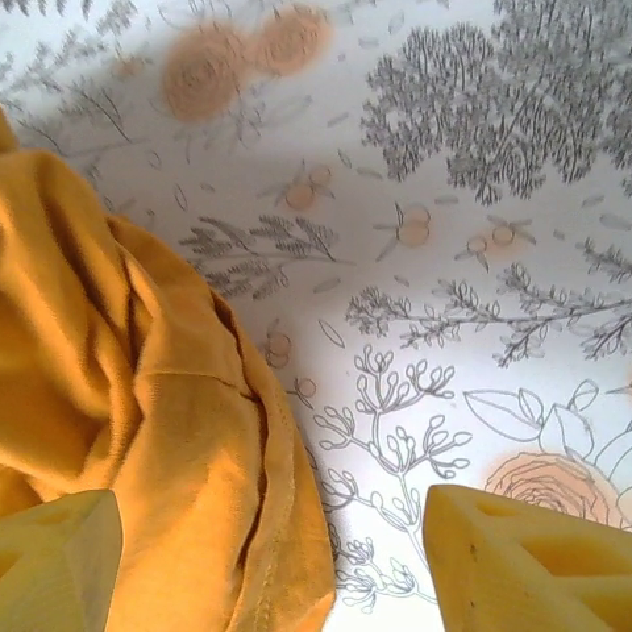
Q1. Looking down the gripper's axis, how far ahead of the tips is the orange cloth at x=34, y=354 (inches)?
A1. 1.8 in

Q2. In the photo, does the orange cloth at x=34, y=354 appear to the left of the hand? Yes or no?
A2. yes

